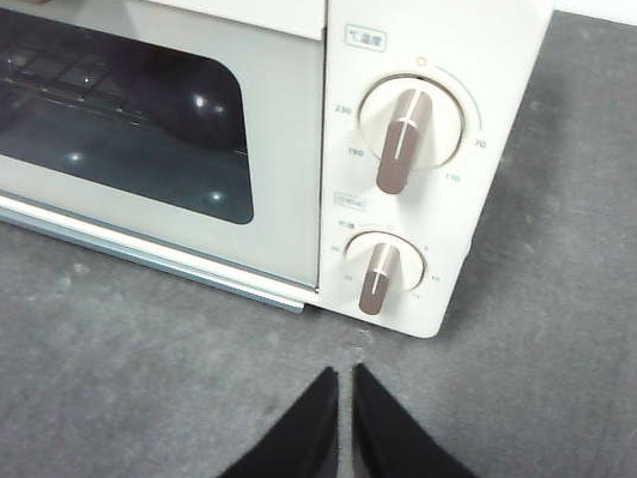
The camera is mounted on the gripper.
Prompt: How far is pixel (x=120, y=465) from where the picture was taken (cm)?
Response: 25.6 centimeters.

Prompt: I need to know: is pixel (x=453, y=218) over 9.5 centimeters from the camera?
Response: Yes.

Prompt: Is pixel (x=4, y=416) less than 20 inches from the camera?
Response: Yes.

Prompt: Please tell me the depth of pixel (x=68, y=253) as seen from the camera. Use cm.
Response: 34.1 centimeters.

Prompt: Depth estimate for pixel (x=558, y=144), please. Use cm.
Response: 42.8 centimeters.

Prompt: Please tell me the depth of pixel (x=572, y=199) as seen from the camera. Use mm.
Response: 385 millimeters.

